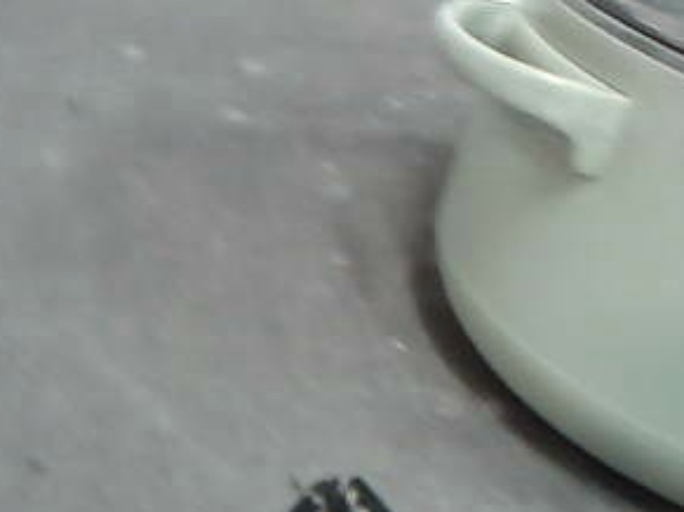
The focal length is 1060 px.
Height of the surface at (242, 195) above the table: 0.000 meters
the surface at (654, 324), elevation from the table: 0.069 meters
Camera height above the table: 0.212 meters
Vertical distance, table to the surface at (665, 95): 0.127 meters
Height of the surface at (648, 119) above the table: 0.120 meters
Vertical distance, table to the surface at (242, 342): 0.000 meters
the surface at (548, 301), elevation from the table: 0.057 meters
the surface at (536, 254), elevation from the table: 0.068 meters
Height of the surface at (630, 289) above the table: 0.075 meters
